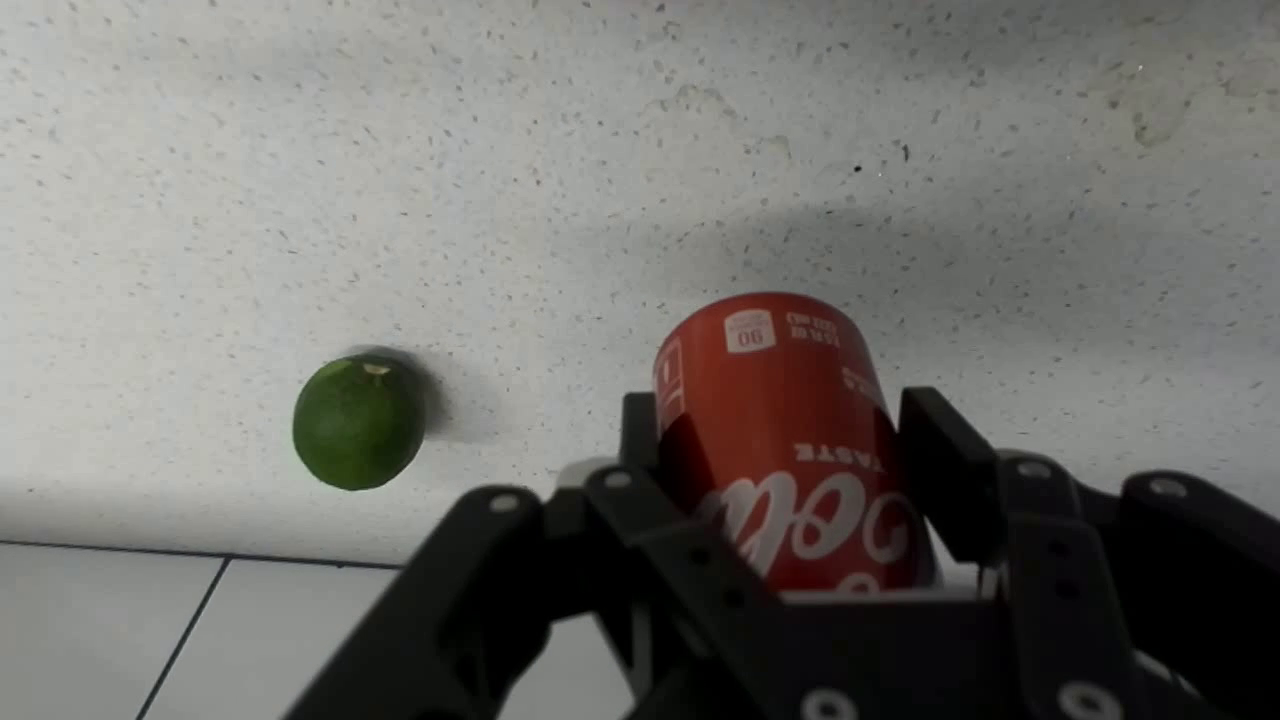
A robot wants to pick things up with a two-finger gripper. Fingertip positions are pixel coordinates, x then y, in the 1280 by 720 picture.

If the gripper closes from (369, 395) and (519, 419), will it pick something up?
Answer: No

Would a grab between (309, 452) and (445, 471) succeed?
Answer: No

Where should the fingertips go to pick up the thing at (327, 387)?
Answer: [[282, 376], [446, 442]]

